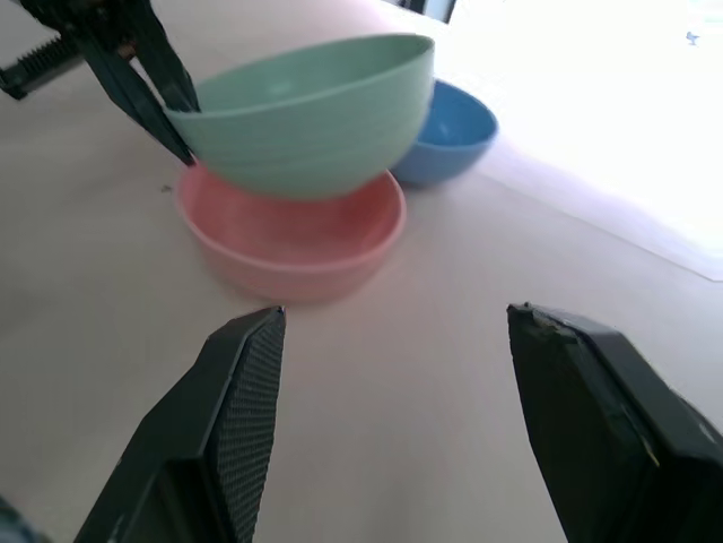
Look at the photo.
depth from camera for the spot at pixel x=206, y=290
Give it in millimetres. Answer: 260 mm
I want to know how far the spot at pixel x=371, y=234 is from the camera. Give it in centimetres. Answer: 31.3 cm
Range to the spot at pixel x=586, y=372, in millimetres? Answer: 67 mm
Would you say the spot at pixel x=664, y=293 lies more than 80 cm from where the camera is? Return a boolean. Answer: false
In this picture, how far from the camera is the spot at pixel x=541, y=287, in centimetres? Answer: 32.4 cm
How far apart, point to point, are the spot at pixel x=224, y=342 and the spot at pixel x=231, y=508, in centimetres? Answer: 2.6 cm
